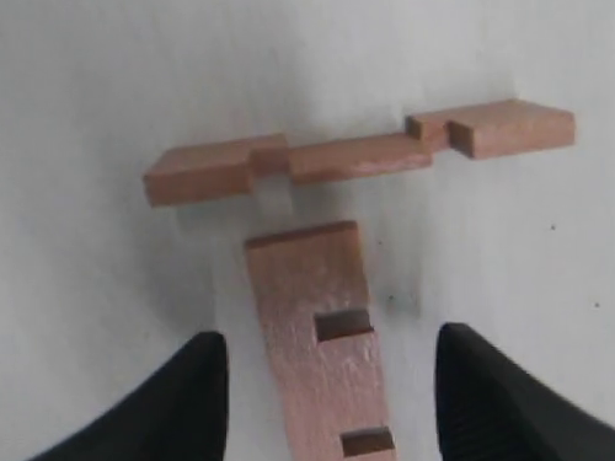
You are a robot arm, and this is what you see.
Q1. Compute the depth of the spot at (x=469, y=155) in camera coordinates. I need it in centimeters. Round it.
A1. That's 11 centimetres.

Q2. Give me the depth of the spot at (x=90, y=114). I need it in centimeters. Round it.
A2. 13 centimetres or so.

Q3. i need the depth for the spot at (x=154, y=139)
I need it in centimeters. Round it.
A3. I'd estimate 13 centimetres.

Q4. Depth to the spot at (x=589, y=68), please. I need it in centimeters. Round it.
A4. I'd say 13 centimetres.

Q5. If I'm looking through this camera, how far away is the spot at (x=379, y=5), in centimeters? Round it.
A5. Depth: 12 centimetres.

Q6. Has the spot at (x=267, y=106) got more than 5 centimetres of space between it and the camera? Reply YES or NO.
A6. YES

